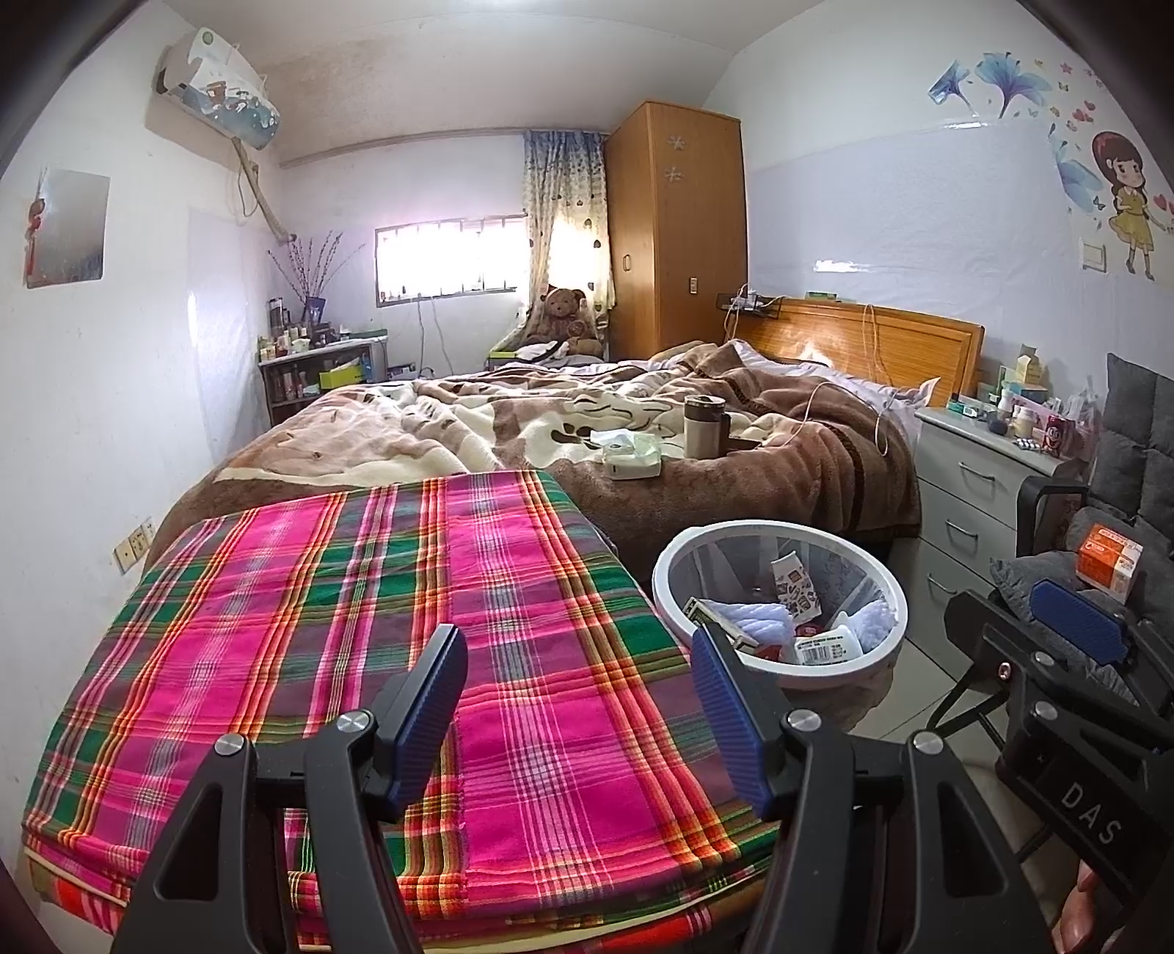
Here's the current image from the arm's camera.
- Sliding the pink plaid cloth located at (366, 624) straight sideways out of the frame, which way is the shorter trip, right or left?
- Left
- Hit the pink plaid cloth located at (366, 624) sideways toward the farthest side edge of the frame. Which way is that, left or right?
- Right
